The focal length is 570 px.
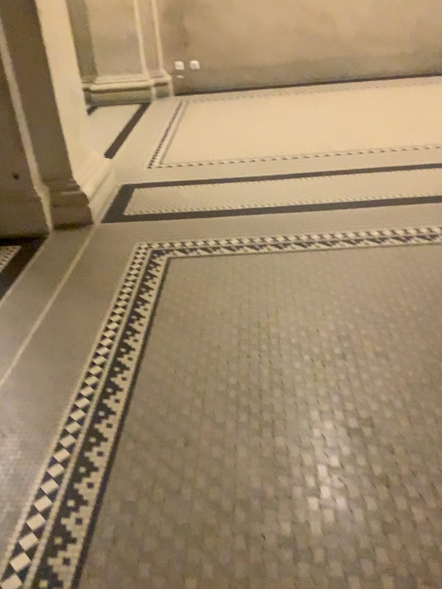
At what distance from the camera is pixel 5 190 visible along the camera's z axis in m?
3.34

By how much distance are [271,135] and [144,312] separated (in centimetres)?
276

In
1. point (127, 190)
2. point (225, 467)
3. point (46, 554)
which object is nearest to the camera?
point (46, 554)

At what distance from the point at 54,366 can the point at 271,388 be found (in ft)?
2.77

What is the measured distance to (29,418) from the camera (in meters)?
1.96

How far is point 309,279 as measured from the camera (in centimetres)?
265

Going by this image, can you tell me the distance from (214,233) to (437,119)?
2705mm

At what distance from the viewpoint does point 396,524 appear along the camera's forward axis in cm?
149

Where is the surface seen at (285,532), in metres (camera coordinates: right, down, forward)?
(0.17, 0.62, 1.49)

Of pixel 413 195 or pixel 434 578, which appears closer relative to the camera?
pixel 434 578

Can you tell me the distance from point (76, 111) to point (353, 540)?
307 centimetres

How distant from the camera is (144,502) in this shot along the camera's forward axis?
1613 millimetres

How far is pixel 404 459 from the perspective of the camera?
1.68 metres

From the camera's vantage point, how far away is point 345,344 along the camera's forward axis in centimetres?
220

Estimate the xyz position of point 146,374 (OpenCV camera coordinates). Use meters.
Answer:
(-0.27, 0.30, 2.12)

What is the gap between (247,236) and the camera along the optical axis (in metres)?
3.13

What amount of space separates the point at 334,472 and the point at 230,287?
3.80 ft

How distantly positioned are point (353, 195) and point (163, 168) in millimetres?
1490

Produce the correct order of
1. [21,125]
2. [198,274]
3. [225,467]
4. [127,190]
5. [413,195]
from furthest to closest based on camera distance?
[127,190], [413,195], [21,125], [198,274], [225,467]

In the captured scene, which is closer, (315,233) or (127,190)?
(315,233)

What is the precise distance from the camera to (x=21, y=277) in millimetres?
2899

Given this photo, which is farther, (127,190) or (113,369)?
(127,190)

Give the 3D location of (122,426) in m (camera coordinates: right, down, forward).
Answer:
(-0.32, 0.43, 1.89)
